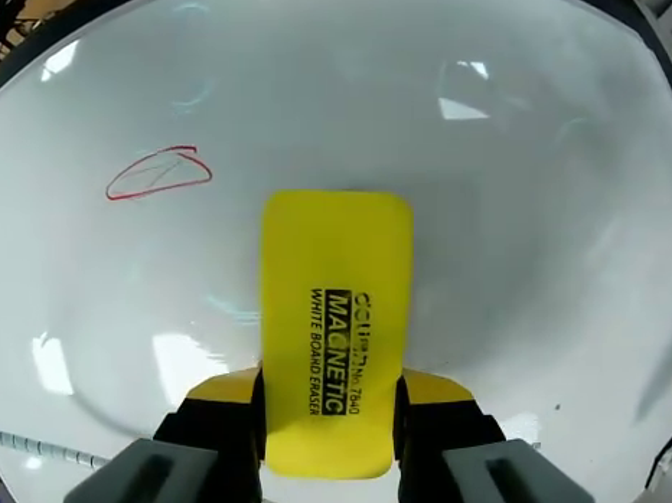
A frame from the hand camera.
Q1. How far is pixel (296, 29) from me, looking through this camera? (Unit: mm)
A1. Roughly 127 mm from the viewpoint.

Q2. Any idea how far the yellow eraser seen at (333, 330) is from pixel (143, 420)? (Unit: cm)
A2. Looks like 12.2 cm.

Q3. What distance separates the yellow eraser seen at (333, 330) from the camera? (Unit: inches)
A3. Depth: 3.6 in.

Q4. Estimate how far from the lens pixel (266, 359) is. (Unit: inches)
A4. That's 3.5 in.

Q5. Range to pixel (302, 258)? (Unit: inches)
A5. 3.6 in from the camera.

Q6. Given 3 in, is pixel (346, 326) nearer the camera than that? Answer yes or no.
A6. no

